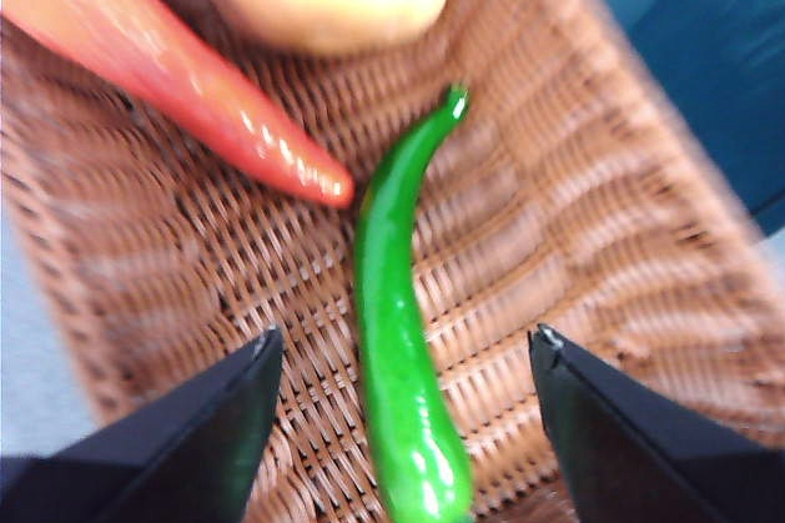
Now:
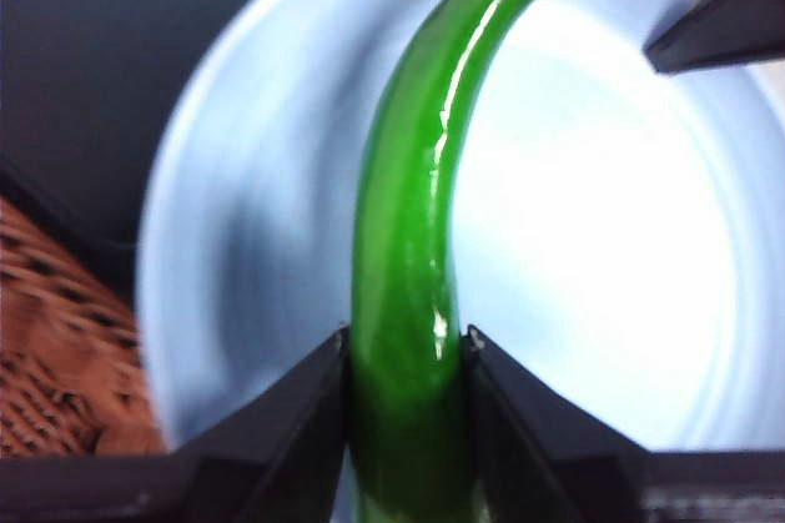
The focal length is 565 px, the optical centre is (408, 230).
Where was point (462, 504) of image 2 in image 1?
on the gripper
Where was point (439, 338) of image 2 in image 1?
moved
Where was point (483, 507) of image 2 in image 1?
on the gripper
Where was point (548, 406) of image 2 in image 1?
on the gripper
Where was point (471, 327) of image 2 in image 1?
moved
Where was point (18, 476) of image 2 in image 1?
on the gripper
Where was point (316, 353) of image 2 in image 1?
on the gripper
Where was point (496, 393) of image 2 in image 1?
on the gripper
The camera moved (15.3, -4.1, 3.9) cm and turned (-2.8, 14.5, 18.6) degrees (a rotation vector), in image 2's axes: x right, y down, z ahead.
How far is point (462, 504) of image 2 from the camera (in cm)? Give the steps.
Same point in image 1: it moves with the camera, so can't triangulate
Depth by eye ≈ 7.3 cm
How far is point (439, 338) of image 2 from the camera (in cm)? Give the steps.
Same point in image 1: it moved, so can't triangulate
Depth by eye ≈ 11.3 cm
